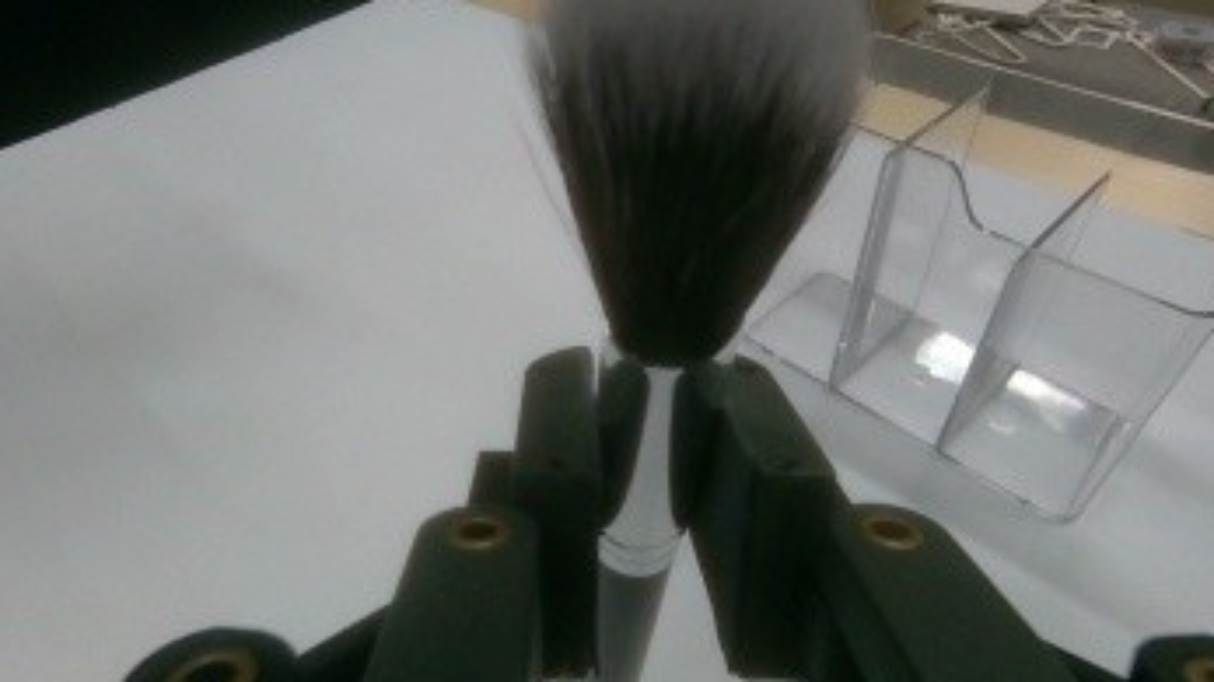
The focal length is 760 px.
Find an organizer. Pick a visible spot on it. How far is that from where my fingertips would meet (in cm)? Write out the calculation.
Where the fingertips would meet: pixel (629, 401), depth: about 11.2 cm
Organizer: pixel (998, 243), depth: about 19.6 cm
Ahead = object depth - fingertip depth = 19.6 - 11.2 = 8.4 cm
Right of the fingertips: about 10.2 cm
Down from the fingertips: about -3.6 cm
Total distance = sqrt(ahead^2 + right^2 + down^2) = sqrt(8.4^2 + 10.2^2 + (-3.6)^2) = 13.7 cm
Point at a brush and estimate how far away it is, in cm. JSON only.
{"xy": [701, 47], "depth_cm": 7.0}
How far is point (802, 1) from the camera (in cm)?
7.1
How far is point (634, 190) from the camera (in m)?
0.076
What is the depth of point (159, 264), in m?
0.361
